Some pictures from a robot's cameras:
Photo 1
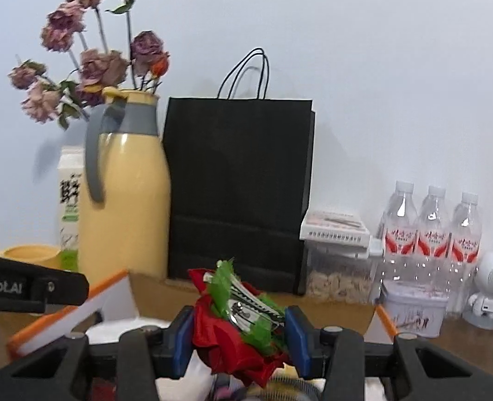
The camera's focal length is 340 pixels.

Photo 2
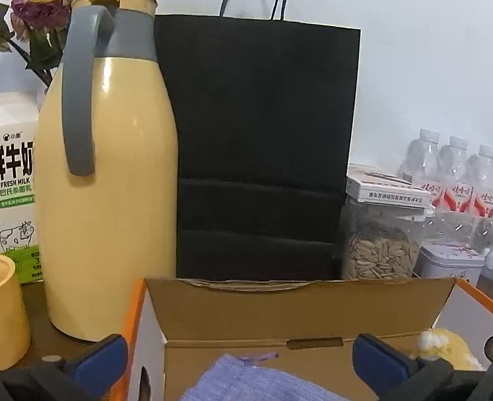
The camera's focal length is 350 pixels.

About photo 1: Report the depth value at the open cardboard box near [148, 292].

16.6 in

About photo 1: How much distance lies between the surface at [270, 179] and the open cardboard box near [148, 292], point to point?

9.4 in

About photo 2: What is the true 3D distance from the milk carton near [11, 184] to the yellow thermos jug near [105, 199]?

6.9 in

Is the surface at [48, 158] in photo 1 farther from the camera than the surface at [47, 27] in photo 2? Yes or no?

yes

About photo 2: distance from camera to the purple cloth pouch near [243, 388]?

8.2 in

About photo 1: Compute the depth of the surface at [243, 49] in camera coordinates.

24.7 in

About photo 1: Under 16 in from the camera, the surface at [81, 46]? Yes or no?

no

